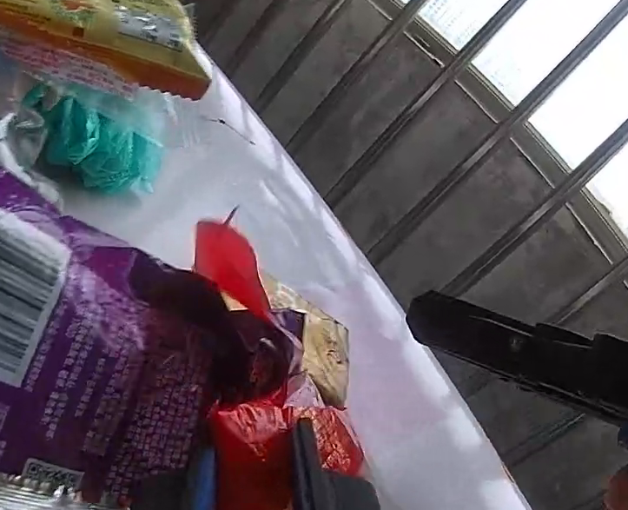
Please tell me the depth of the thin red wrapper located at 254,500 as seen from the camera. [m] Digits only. 0.104
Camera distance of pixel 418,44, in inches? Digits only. 38.2
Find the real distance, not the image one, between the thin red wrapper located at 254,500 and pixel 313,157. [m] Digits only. 1.056
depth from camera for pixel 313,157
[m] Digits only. 1.128
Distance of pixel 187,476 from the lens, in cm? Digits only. 9.0
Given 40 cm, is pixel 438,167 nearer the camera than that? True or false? false
